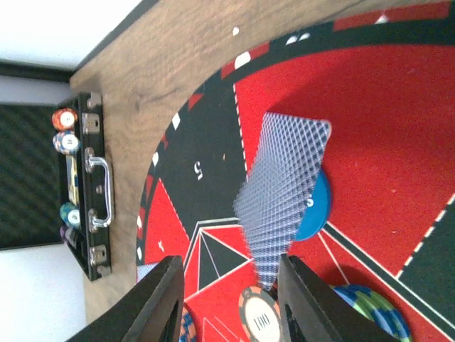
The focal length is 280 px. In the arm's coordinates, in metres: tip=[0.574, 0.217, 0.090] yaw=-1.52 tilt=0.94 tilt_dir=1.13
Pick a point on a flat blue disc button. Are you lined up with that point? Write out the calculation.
Flat blue disc button: at (318, 214)
Where the gripper would land if it went straight down: (333, 236)
Gap right in the picture ≈ -0.006 m
Gap up in the picture ≈ 0.010 m
Picture right, in the arm's axes = (cos(yaw), sin(yaw)) = (cos(-1.52), sin(-1.52)) = (0.051, -0.999)
Picture up, in the arm's axes = (-sin(yaw), cos(yaw)) = (0.999, 0.051)
Move = gap right · picture right + gap up · picture up = -0.006 · (0.051, -0.999) + 0.010 · (0.999, 0.051) = (0.010, 0.007) m
New position = tip + move = (0.574, 0.217) + (0.010, 0.007) = (0.584, 0.224) m
Distance to move = √(0.010² + 0.007²) = 0.012 m
Lined up (within 0.02 m)? 0.012 < 0.02, so yes
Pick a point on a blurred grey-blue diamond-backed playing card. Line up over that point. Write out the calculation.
Blurred grey-blue diamond-backed playing card: at (284, 178)
Where the gripper would land if it went straight down: (333, 236)
Gap right in the picture ≈ -0.026 m
Gap up in the picture ≈ 0.027 m
Picture right, in the arm's axes = (cos(yaw), sin(yaw)) = (cos(-1.52), sin(-1.52)) = (0.051, -0.999)
Picture up, in the arm's axes = (-sin(yaw), cos(yaw)) = (0.999, 0.051)
Move = gap right · picture right + gap up · picture up = -0.026 · (0.051, -0.999) + 0.027 · (0.999, 0.051) = (0.026, 0.027) m
New position = tip + move = (0.574, 0.217) + (0.026, 0.027) = (0.600, 0.244) m
Distance to move = √(0.026² + 0.027²) = 0.037 m
Lined up before moving (within 0.02 m)? 0.037 ≥ 0.02, so no
